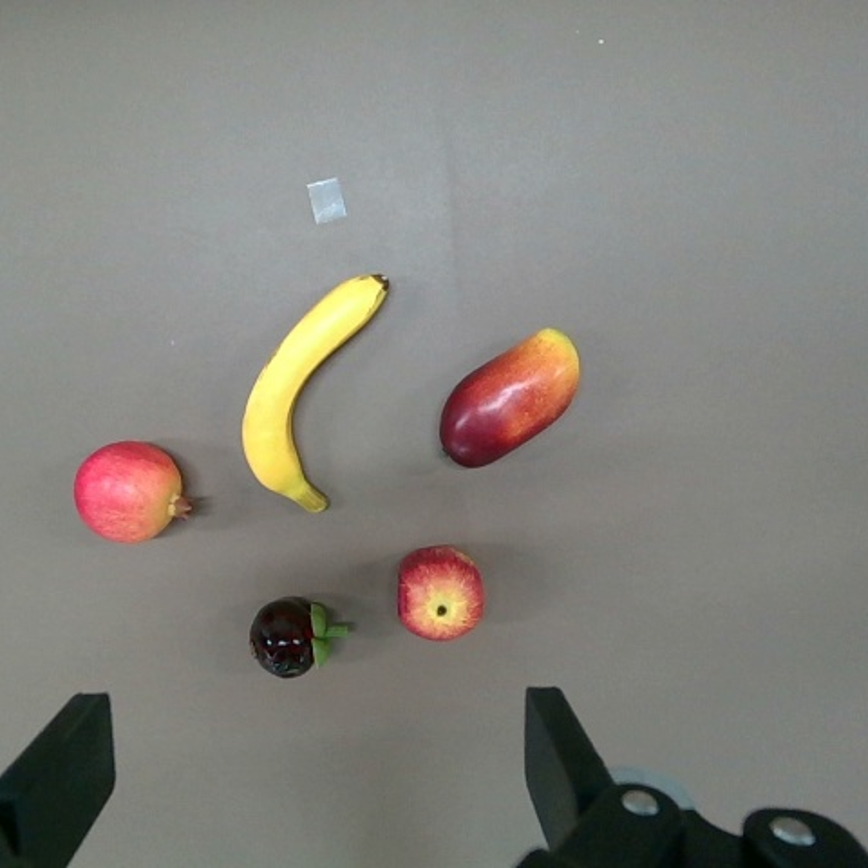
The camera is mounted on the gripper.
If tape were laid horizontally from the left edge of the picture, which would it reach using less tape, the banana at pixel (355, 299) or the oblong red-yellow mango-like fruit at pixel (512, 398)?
the banana
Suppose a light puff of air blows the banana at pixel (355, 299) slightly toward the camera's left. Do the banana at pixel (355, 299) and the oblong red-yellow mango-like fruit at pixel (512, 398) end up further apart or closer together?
further apart
